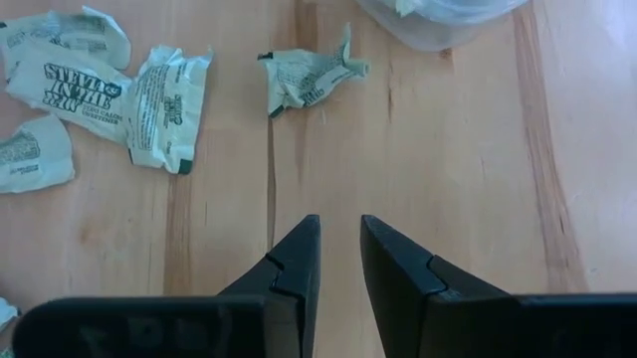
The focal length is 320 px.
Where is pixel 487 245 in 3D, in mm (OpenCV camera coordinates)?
(74, 29, 140)

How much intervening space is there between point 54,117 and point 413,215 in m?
0.161

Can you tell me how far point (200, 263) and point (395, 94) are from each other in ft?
0.373

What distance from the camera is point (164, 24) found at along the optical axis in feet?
0.498

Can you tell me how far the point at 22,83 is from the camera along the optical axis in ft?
0.444

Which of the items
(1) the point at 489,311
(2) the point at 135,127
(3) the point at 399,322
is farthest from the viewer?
(2) the point at 135,127

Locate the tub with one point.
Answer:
[438,23]

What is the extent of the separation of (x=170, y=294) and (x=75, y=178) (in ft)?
0.216

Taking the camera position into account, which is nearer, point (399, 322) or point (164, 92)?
point (399, 322)

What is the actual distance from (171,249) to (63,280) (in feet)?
0.150

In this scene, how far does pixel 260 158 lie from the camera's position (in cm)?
14.3

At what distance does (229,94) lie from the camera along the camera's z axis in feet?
0.484

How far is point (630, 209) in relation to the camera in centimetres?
14.4

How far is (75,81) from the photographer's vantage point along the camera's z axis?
0.136 metres

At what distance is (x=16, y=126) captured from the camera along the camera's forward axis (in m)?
0.142

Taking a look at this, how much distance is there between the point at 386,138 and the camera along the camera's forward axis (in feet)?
0.480

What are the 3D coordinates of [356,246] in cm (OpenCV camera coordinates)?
(1.7, 2.9, 13.9)

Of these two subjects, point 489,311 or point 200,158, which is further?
point 200,158
